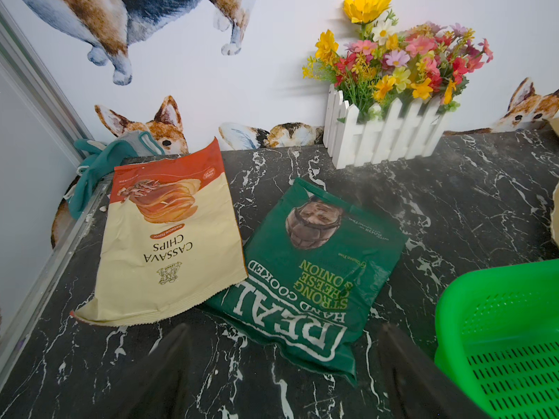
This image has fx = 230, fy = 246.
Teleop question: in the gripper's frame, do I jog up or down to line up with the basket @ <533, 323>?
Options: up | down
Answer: down
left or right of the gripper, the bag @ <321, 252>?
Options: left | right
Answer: right
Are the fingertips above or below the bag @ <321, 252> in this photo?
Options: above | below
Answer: below
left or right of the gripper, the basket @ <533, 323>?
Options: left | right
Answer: right
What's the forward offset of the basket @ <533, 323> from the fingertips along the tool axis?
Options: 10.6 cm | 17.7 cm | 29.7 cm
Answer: 10.6 cm
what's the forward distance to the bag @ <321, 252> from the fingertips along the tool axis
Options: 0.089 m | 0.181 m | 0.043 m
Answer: 0.181 m
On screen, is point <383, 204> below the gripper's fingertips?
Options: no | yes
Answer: no
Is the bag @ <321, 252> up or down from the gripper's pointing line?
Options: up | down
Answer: down
